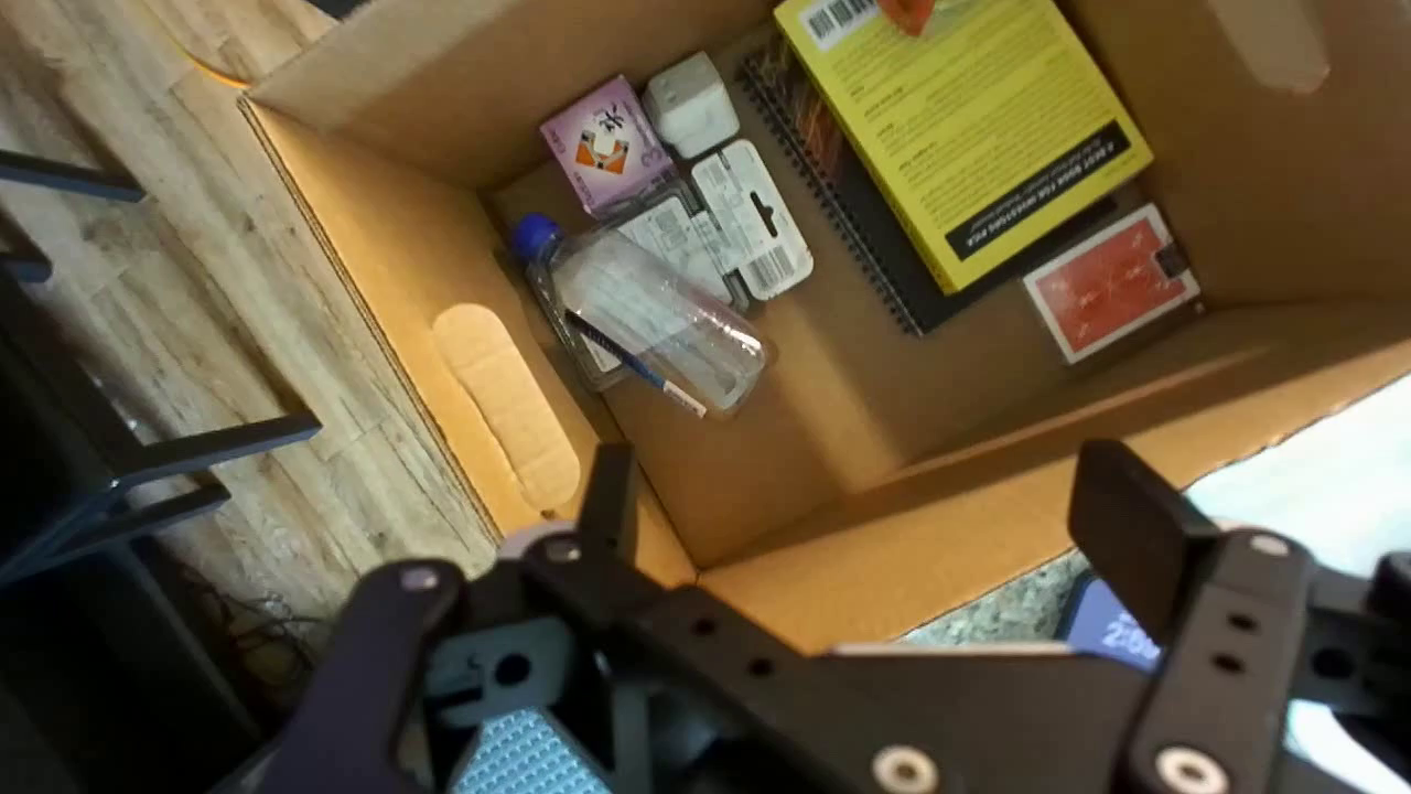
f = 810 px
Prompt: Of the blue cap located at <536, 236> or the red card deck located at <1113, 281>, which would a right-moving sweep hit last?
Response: the red card deck

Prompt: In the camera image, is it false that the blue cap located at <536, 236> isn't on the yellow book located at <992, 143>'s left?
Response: yes

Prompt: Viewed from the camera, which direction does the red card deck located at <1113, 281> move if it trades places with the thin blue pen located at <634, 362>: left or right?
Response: left

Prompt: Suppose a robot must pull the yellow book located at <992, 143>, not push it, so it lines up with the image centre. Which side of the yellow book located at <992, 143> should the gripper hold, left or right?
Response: left

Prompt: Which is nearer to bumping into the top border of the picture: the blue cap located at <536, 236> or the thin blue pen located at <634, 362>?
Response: the blue cap

